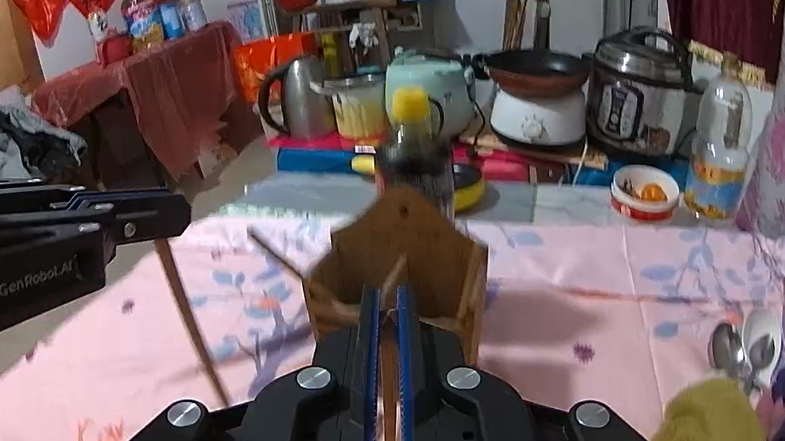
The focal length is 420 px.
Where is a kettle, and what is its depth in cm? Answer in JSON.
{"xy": [308, 114], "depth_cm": 109.0}
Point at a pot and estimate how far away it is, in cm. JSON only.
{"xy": [642, 83], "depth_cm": 71.9}
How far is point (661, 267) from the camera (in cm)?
46.8
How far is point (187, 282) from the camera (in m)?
0.55
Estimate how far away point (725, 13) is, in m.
0.57
